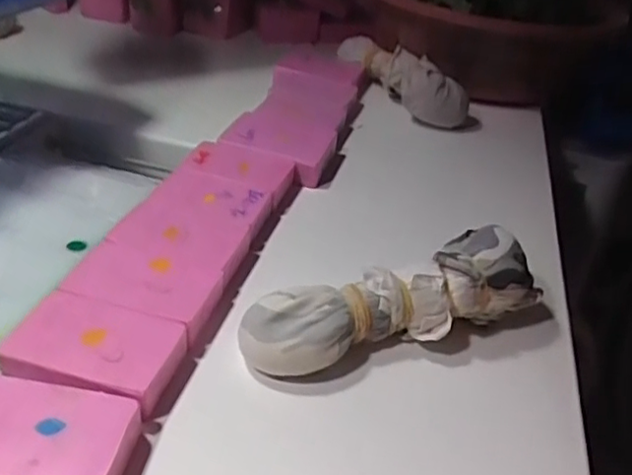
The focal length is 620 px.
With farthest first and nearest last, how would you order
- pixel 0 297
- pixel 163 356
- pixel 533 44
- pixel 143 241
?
pixel 533 44
pixel 143 241
pixel 0 297
pixel 163 356

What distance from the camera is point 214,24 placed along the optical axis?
70.7 centimetres

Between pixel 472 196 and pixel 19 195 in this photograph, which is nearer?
pixel 19 195

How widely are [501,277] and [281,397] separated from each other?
0.124 meters

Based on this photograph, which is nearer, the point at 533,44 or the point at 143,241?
the point at 143,241

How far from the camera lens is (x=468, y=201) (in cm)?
61.5

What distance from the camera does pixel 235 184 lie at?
1.297ft

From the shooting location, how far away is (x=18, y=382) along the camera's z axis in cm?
25.3

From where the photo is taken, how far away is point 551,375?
1.045 feet

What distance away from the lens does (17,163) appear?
0.424 metres

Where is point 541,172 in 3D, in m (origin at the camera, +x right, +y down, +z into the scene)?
(0.224, -0.064, 0.614)

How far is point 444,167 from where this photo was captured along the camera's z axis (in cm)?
57.2

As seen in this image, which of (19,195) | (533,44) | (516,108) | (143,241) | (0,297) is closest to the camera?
(0,297)

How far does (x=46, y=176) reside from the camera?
0.408 m

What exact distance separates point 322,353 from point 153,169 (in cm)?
24.6

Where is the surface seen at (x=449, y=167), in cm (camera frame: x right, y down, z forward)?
(12.3, -6.5, 57.1)

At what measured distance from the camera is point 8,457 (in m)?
0.223

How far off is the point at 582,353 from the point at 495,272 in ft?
1.424

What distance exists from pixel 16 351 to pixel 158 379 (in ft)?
0.204

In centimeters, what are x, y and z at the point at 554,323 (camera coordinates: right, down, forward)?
(13.3, 4.8, 34.5)

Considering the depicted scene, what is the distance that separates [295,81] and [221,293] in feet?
0.949

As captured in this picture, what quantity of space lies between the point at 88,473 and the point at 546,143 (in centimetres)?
52.6

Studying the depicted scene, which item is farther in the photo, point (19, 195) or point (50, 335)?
point (19, 195)
